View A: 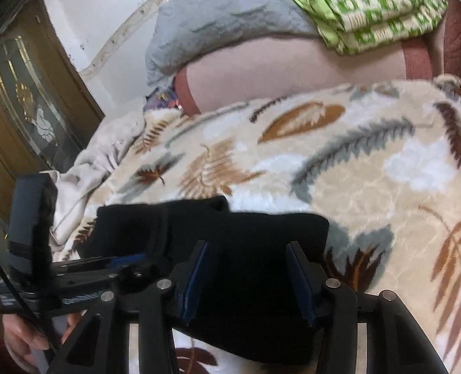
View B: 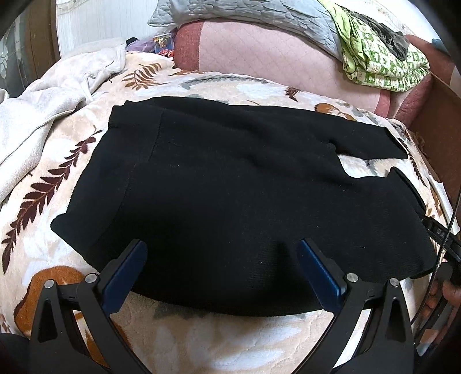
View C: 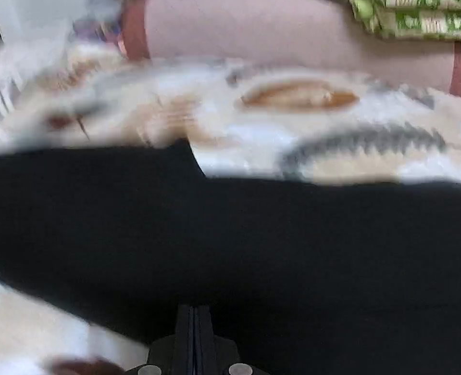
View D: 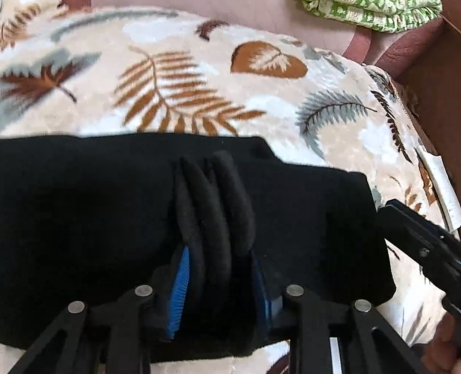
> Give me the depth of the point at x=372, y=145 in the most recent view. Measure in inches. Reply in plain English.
11.1 inches or so.
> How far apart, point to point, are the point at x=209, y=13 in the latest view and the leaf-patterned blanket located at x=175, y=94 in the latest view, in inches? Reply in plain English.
Somewhere around 12.5 inches.
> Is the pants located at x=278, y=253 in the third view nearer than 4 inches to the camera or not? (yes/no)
No.
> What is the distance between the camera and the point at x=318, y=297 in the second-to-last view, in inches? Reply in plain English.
I'd estimate 5.4 inches.
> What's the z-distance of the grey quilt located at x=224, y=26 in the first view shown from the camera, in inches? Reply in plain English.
It's roughly 15.9 inches from the lens.
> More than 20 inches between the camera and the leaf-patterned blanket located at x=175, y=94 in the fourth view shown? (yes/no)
No.
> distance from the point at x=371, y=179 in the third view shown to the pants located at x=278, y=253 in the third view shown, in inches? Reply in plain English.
approx 4.8 inches
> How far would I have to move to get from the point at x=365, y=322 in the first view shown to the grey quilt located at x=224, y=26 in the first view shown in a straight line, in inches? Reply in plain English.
Around 23.6 inches, point to point.
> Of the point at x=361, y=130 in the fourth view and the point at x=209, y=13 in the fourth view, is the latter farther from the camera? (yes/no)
Yes.
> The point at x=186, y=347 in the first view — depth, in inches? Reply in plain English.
The depth is 5.4 inches.
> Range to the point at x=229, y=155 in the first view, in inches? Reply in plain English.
I'd say 12.9 inches.
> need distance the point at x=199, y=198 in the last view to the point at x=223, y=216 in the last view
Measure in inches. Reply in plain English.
That's roughly 0.6 inches.
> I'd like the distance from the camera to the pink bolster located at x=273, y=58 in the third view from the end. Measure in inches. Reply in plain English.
15.2 inches or so.
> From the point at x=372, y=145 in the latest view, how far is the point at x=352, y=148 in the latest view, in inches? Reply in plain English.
2.0 inches or so.
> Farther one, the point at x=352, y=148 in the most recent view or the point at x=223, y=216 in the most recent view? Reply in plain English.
the point at x=352, y=148 in the most recent view
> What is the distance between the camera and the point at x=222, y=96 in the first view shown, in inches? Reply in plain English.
The point at x=222, y=96 in the first view shown sits about 21.7 inches away.
